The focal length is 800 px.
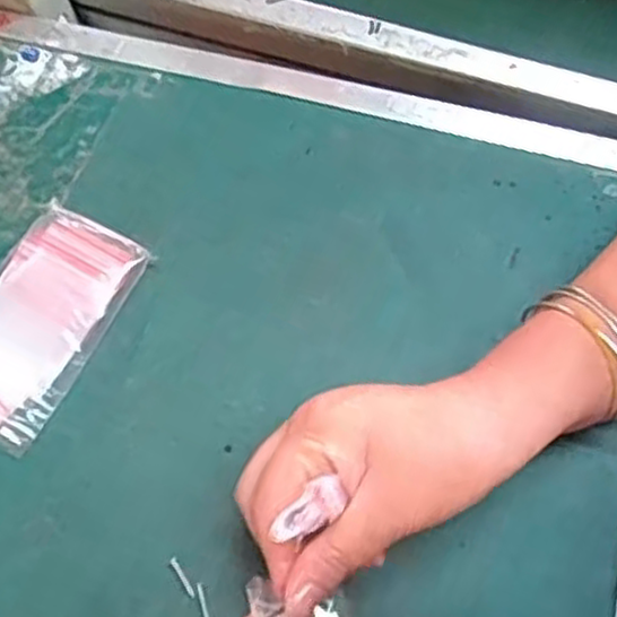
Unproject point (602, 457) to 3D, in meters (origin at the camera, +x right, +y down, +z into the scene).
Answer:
(0.147, 0.073, 0.399)

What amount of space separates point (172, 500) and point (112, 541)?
3.3cm

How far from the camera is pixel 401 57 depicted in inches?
18.35

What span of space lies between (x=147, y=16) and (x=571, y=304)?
0.347 meters

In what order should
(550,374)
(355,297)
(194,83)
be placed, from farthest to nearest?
(194,83)
(355,297)
(550,374)

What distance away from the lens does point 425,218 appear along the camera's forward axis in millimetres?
445

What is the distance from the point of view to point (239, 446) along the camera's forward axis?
0.417m

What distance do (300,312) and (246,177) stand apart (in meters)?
0.085

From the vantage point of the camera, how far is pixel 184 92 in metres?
0.481

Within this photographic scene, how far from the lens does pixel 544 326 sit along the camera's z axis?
359 mm

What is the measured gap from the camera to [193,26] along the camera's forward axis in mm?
517

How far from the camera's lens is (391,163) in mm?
455

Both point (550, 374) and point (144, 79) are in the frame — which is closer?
point (550, 374)

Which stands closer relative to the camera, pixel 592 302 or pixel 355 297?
pixel 592 302

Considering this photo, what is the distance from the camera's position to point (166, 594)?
1.302 feet

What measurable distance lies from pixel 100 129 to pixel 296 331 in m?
0.173

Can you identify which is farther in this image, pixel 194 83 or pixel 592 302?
pixel 194 83

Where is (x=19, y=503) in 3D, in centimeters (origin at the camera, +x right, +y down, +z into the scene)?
(-13.6, 9.1, 41.9)

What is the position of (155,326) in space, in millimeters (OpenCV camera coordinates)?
(-79, 7, 438)

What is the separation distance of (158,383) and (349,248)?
12.1 centimetres

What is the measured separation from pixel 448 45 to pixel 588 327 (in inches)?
7.97

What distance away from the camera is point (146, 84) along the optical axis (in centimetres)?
48.8

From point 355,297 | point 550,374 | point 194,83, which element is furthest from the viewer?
point 194,83
